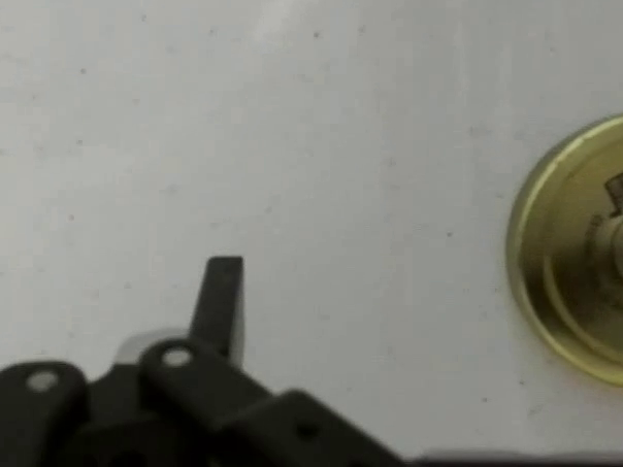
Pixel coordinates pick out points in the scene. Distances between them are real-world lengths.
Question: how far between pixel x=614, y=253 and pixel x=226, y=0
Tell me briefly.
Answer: Best guess: 11.1 cm.

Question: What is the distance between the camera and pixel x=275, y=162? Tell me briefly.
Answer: Roughly 18.7 cm.

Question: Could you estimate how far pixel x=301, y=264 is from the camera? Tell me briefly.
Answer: Its depth is about 18.9 cm.

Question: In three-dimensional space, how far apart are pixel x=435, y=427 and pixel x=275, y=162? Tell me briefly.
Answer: It comes to 7.8 cm.

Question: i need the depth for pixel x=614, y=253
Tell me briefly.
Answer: It's roughly 17.9 cm from the lens.

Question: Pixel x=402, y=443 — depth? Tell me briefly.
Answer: Looks like 19.3 cm.

